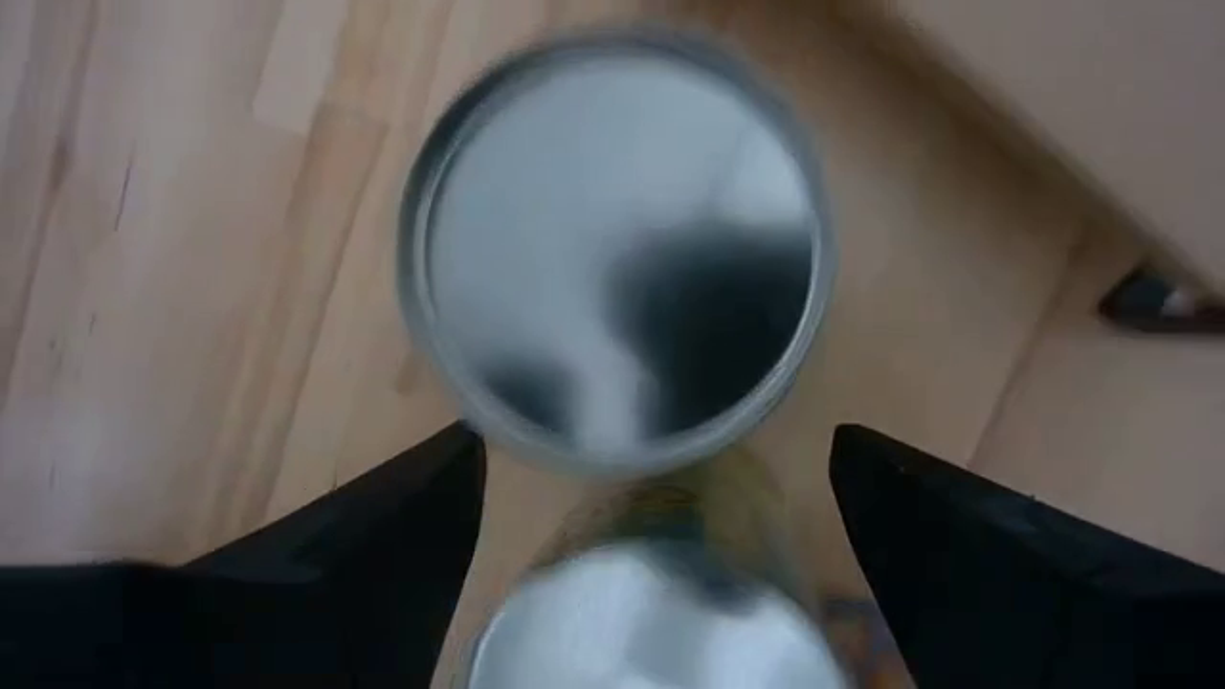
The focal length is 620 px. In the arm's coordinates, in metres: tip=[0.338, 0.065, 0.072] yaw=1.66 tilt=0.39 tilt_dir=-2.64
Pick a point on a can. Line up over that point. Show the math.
Can: at (613, 251)
Going straight down, the gripper lands at: (674, 458)
Offset right in the picture ≈ -0.008 m
Offset up in the picture ≈ 0.034 m
Picture right, in the arm's axes = (cos(yaw), sin(yaw)) = (cos(1.66), sin(1.66)) = (-0.089, 0.996)
Picture up, in the arm's axes = (-sin(yaw), cos(yaw)) = (-0.996, -0.089)
Move = offset right × picture right + offset up × picture up = -0.008 × (-0.089, 0.996) + 0.034 × (-0.996, -0.089) = (-0.033, -0.011) m
Target = tip + move = (0.338, 0.065) + (-0.033, -0.011) = (0.305, 0.054) m
Length of the move = √((-0.033)² + (-0.011)²) = 0.035 m
Already lined up (within 0.02 m)? 0.035 ≥ 0.02, so no
